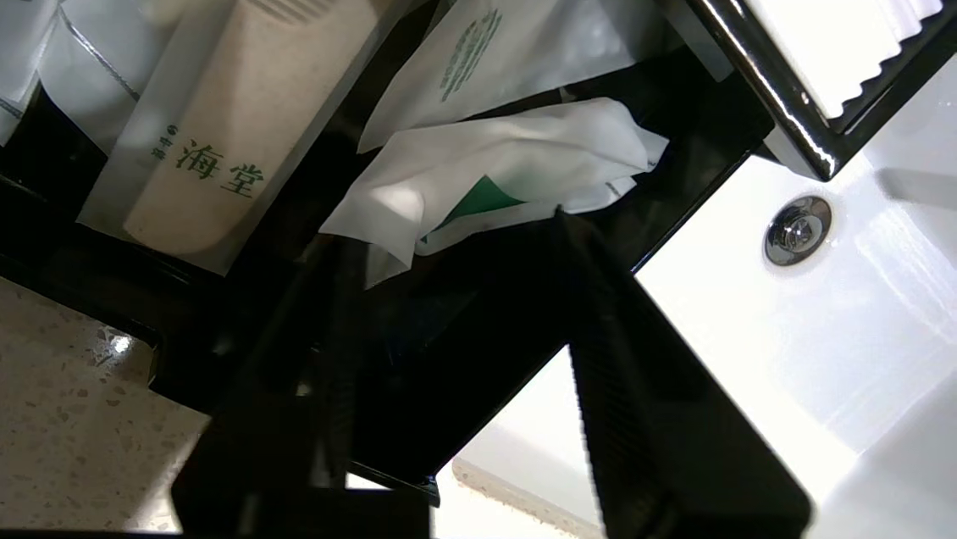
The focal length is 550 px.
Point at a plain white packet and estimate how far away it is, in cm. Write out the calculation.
Pixel: (555, 156)
Endpoints: (471, 121), (506, 224)
Span in the image = √((506 - 471)² + (224 - 121)²) = 109 px
Physical span ≈ 2.8 cm
Depth = focal length × physical span / span in the image = 550 × 2.8 / 109 = 14.1 cm
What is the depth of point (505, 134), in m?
0.131
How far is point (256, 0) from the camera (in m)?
0.117
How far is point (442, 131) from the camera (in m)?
0.131
